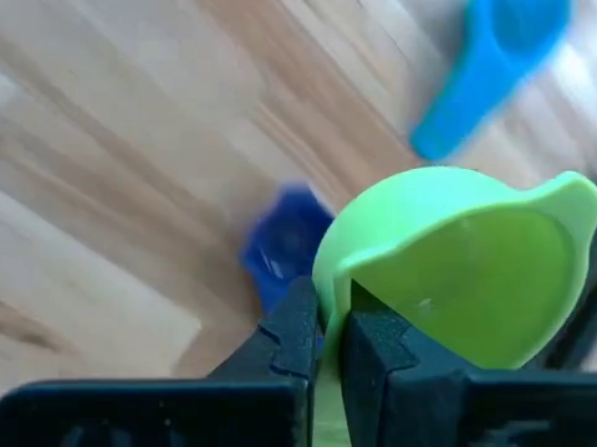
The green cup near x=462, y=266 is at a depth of 126 millimetres.
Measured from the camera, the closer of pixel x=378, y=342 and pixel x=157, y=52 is pixel x=378, y=342.
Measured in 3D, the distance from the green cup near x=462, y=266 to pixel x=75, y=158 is 179 millimetres.
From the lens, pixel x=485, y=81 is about 249 millimetres away.
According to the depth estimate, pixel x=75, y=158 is 193 millimetres from the camera.
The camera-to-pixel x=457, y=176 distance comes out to 106 millimetres.
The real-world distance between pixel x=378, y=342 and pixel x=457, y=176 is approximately 56 millimetres.
